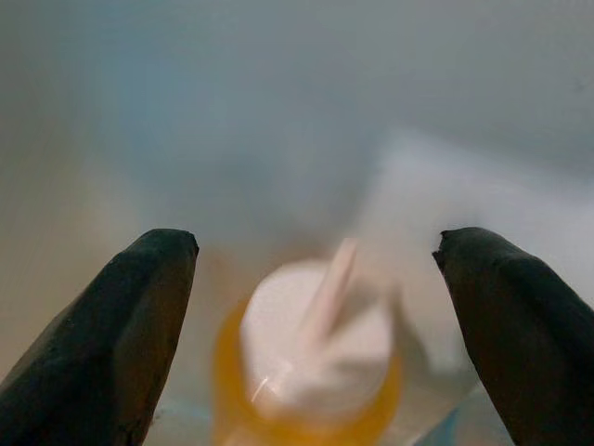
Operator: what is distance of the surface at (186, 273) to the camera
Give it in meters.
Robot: ~0.085 meters
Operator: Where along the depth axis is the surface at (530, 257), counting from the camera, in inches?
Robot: ~3.0 inches
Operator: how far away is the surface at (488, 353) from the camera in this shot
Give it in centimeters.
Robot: ~7.5 centimeters
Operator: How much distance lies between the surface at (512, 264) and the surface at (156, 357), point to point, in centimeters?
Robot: ~7.1 centimeters
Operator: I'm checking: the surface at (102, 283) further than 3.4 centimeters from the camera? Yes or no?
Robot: Yes
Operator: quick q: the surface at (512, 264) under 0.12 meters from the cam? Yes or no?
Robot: Yes
